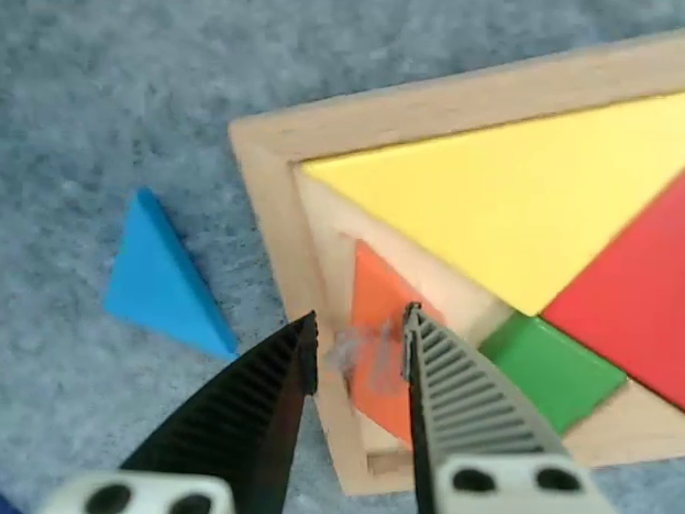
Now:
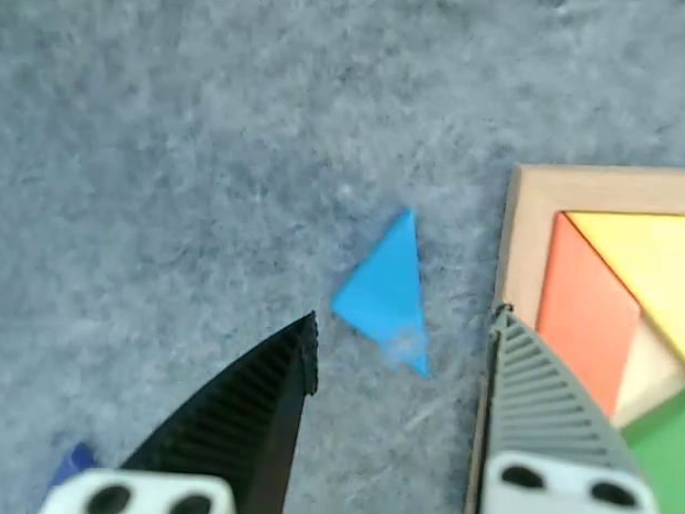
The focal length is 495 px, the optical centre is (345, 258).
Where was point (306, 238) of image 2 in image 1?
[63, 240]
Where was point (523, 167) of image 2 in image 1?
[232, 124]
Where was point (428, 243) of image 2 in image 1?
[187, 218]
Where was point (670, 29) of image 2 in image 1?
out of view
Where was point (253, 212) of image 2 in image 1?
out of view
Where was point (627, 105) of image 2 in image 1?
[338, 18]
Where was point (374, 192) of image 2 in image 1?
[105, 178]
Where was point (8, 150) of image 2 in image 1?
out of view
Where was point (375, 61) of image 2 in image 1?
[33, 35]
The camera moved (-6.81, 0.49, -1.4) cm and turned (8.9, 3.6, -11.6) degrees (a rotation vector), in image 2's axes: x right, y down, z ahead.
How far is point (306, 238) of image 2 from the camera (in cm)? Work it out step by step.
Same point in image 1: (63, 240)
Lens distortion: small
Corrected for the turn = (63, 240) rotated by (-8.9, -3.6, 11.6) degrees = (23, 256)
Shift in x = 23 - 306 = -283 px
Pixels from centre = 23 - 345 = -322 px
Depth = (focal length · move right - pixels from centre · move ahead) / shift = (495 · (-6.81) - (-322) · (-1.4)) / (-283) = (-3370.95 - 450.8) / (-283) = -3821.75 / (-283) = 13.5 cm
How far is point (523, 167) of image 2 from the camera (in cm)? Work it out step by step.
Same point in image 1: (232, 124)
Lens distortion: small
Corrected for the turn = (232, 124) rotated by (-8.9, -3.6, 11.6) degrees = (224, 180)
Shift in x = 224 - 523 = -299 px
Pixels from centre = 224 - 345 = -121 px
Depth = (focal length · move right - pixels from centre · move ahead) / shift = (495 · (-6.81) - (-121) · (-1.4)) / (-299) = (-3370.95 - 169.4) / (-299) = -3540.35 / (-299) = 11.8 cm
